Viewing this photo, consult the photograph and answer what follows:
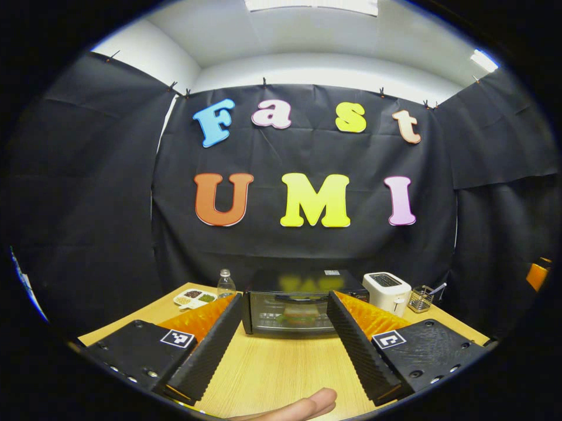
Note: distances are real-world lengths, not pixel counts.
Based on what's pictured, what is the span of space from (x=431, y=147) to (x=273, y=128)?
91.4cm

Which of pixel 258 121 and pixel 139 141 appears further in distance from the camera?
pixel 258 121

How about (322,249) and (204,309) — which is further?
(322,249)

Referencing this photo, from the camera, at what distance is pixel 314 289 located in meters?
0.42

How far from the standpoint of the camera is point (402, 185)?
79.6 centimetres

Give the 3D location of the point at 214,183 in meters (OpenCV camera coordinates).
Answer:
(-0.326, -0.149, 0.869)

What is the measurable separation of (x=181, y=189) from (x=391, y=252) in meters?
1.10

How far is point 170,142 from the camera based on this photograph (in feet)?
2.77

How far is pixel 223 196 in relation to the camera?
2.834 feet

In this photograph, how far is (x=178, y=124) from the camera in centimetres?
87.1

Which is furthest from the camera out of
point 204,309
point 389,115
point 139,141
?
point 389,115

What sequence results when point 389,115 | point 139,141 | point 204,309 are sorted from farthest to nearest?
point 389,115, point 139,141, point 204,309

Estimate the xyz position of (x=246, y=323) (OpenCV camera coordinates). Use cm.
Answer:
(-9.4, 33.7, 40.3)

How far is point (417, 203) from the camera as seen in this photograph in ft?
2.56

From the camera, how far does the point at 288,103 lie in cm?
92.8

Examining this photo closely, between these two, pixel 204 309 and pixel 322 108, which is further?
pixel 322 108

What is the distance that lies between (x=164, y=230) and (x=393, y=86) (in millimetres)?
1861

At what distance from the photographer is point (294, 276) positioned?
0.52 m

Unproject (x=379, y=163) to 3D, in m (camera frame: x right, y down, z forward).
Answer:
(0.500, -0.277, 0.833)

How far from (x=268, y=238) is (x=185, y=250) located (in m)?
0.43

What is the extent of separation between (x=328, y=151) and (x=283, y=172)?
26.8 cm

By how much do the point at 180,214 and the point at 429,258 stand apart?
4.293 feet

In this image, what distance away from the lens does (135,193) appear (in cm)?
69.5
